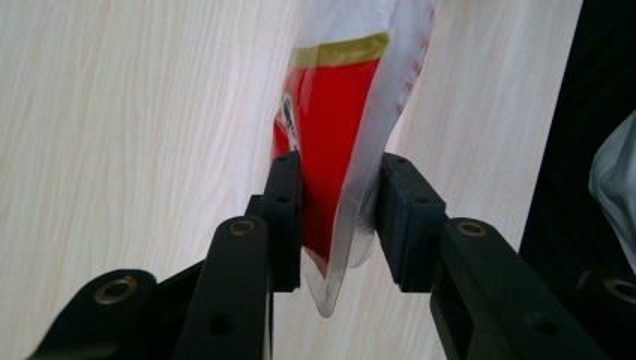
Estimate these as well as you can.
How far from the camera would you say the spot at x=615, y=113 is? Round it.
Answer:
Approximately 30 centimeters
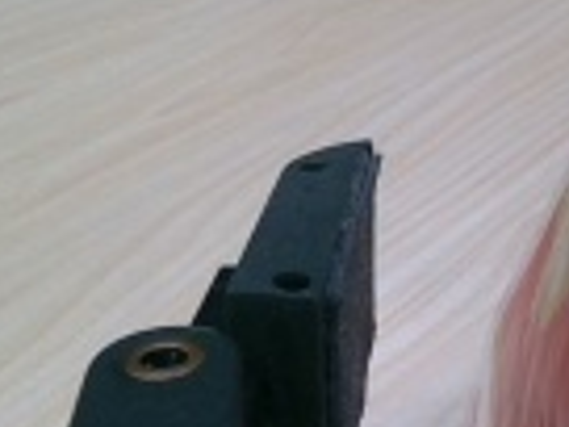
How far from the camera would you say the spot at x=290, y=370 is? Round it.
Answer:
Approximately 8 centimeters
